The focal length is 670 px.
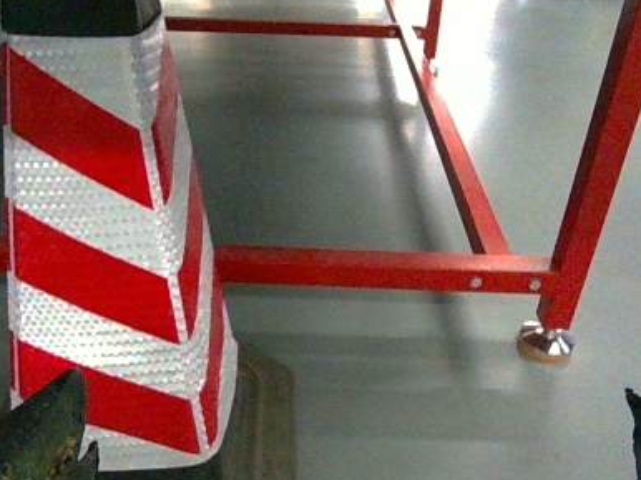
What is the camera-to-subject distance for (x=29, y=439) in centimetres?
8.0

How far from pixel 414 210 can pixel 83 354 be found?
2.714ft

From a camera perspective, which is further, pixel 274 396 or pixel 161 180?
pixel 274 396

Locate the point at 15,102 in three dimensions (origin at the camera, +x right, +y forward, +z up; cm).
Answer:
(-22.8, 48.9, 10.3)

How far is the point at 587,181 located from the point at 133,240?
1.817 feet

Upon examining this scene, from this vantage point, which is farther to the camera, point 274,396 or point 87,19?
point 274,396

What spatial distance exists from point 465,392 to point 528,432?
0.093 meters

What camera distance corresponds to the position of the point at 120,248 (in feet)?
1.777

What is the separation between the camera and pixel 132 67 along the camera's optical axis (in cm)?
48.8

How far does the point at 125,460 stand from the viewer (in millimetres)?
640

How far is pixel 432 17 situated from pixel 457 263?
133.3 centimetres

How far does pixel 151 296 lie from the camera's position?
0.563 m

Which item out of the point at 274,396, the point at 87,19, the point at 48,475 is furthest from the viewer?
the point at 274,396

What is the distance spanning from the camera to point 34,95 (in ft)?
1.600

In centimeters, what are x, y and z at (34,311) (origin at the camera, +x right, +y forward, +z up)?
(-24.7, 56.5, -6.2)

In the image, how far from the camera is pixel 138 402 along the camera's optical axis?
609 millimetres

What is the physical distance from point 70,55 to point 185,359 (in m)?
0.276

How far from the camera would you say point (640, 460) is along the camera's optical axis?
0.102 m

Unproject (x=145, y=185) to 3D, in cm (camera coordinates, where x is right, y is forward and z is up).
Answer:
(-13.9, 52.2, 4.3)

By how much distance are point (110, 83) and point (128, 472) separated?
0.385 m

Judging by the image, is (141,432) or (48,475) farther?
(141,432)

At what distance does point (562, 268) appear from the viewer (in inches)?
34.63

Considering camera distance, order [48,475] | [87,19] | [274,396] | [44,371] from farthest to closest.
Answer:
[274,396], [44,371], [87,19], [48,475]
